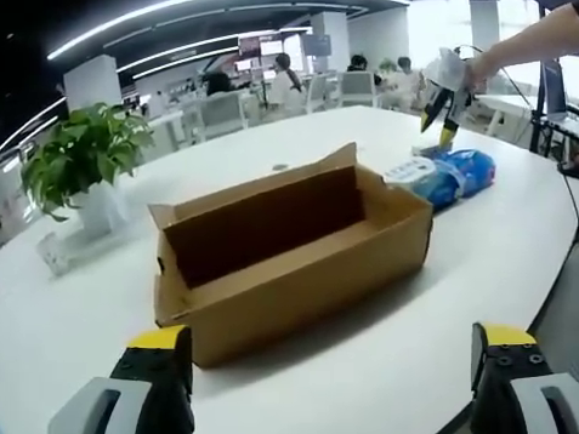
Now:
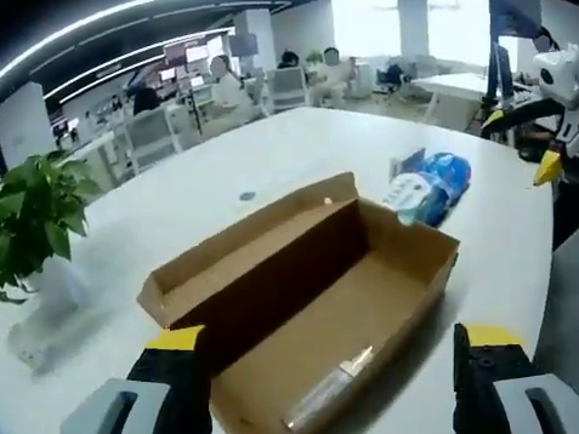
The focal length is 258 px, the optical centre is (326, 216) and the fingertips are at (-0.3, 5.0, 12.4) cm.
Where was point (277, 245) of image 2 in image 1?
[270, 188]
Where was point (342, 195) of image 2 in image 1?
[344, 162]
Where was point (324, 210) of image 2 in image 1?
[324, 170]
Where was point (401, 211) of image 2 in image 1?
[398, 183]
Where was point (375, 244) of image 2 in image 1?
[368, 211]
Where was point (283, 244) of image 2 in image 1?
[275, 187]
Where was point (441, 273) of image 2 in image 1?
[403, 226]
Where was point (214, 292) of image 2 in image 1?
[204, 212]
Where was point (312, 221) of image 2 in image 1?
[308, 176]
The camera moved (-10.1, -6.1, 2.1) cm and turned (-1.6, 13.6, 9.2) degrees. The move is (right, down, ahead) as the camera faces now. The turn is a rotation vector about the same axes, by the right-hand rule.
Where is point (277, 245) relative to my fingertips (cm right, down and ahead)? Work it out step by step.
Same point in image 1: (270, 188)
Lens distortion: small
Without the rotation = (270, 188) rotated by (1.6, -13.6, -9.2) degrees = (196, 193)
Parallax in x = 196 - 277 = -81 px
Pixels from centre = 196 - 326 = -130 px
Depth = (focal length * move right - pixels from centre * move ahead) / parallax = (258 * (-10.1) - (-130) * 2.1) / (-81) = (-2605.8 - (-273)) / (-81) = -2332.8 / (-81) = 28.8 cm
Right of the camera = (x - centre x) * depth / focal length = (277 - 326) * 28.8 / 258 = -5.5 cm
Down from the camera = (y - centre y) * depth / focal length = (245 - 216) * 28.8 / 258 = 3.2 cm
Offset = (right, down, depth) - fingertips = (-5.5, 3.2, 28.8) - (-0.3, 5.0, 12.4) = (-5.2, -1.8, 16.4) cm
Between the fingers? no
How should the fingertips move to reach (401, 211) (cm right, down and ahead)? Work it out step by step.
Same point in image 1: (398, 183)
Lens distortion: small
Without the rotation = (398, 183) rotated by (1.6, -13.6, -9.2) degrees = (329, 171)
Parallax in x = 329 - 401 = -72 px
Pixels from centre = 329 - 326 = 3 px
Depth = (focal length * move right - pixels from centre * move ahead) / parallax = (258 * (-10.1) - 3 * 2.1) / (-72) = (-2605.8 - 6.3) / (-72) = -2612.1 / (-72) = 36.3 cm
Right of the camera ≈ 10.8 cm
Down from the camera ≈ -0.8 cm
Offset = (right, down, depth) - fingertips = (10.8, -0.8, 36.3) - (-0.3, 5.0, 12.4) = (11.1, -5.8, 23.9) cm
Between the fingers? no
